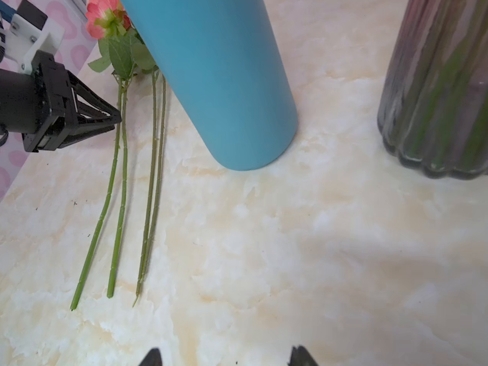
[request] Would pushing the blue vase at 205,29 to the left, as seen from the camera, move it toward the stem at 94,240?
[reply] Yes
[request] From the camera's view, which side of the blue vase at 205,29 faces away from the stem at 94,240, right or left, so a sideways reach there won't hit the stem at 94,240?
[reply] Right
